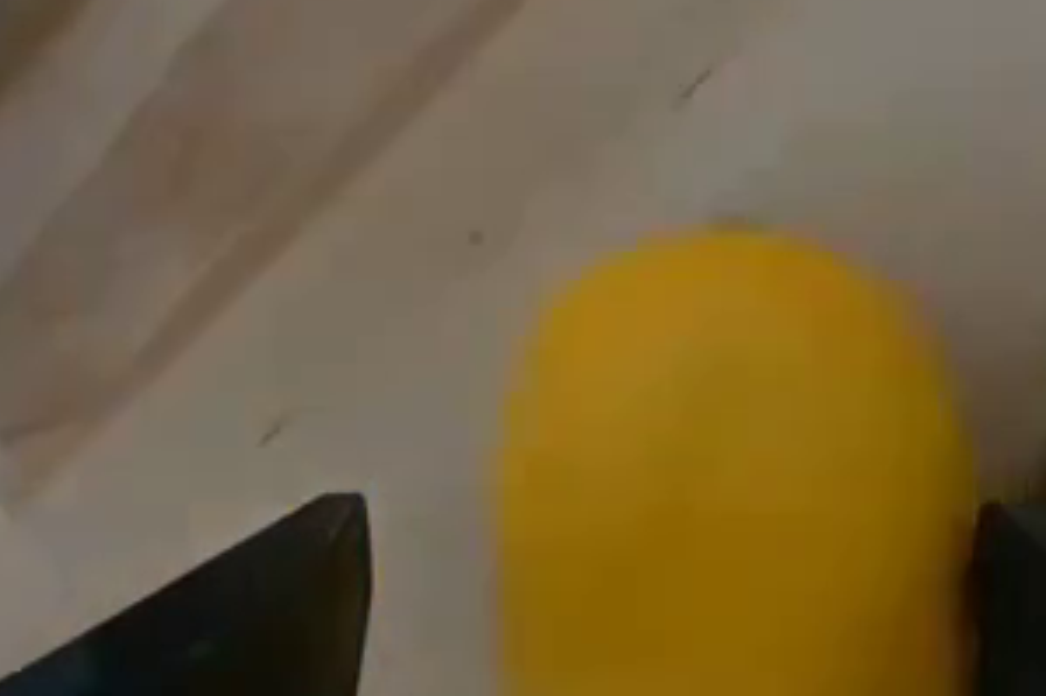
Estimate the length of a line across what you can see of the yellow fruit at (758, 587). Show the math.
Actual span ≈ 4.6 cm
Opposite edges: (502, 587), (956, 587)
Apparent span = 956 − 502 = 454 px
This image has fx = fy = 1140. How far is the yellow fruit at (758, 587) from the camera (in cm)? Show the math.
Depth = focal length × actual span / apparent span = 1140 × 4.6 / 454 = 11.6 cm
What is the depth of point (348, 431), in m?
0.165
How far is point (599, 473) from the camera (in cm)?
11.5
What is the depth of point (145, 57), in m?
0.172
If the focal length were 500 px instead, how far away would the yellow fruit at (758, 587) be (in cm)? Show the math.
Depth = focal length × actual span / apparent span = 500 × 4.6 / 454 = 5.1 cm
